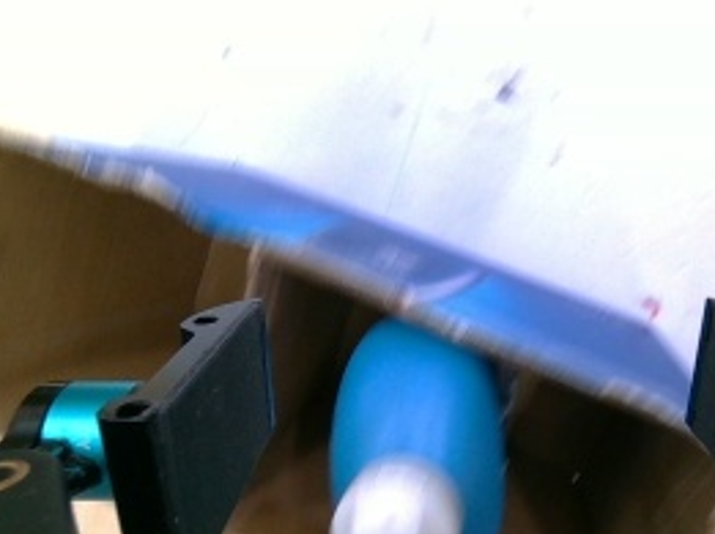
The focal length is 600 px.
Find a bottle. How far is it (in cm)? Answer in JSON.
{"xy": [415, 447], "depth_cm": 16.3}
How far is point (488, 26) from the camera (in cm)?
30.4
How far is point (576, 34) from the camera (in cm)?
29.8
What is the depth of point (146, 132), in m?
0.344
